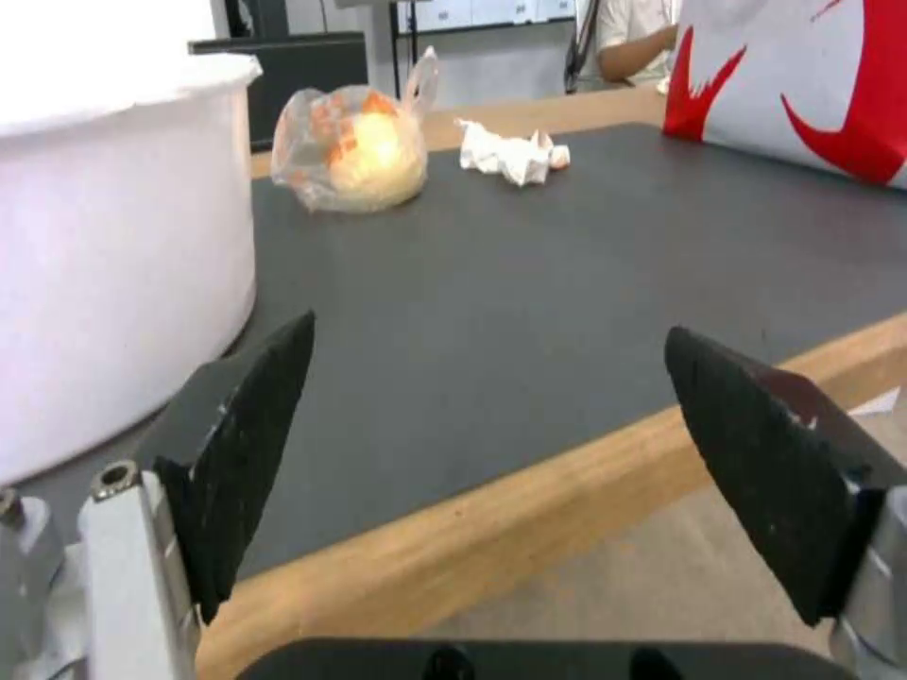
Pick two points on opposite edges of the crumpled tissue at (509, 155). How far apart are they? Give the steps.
Real span ≈ 10.7 cm
Endpoints: (460, 148), (569, 164)
Span in the image = √((569 - 460)² + (164 - 148)²) = 110 px
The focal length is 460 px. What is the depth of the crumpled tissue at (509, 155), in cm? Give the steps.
Distance = focal length × real span / span in the image = 460 × 10.7 / 110 = 44.7 cm
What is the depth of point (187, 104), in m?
0.16
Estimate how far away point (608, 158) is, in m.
0.47
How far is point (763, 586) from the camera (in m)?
1.12
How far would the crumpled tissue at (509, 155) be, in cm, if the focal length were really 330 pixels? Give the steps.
Distance = focal length × real span / span in the image = 330 × 10.7 / 110 = 32.1 cm
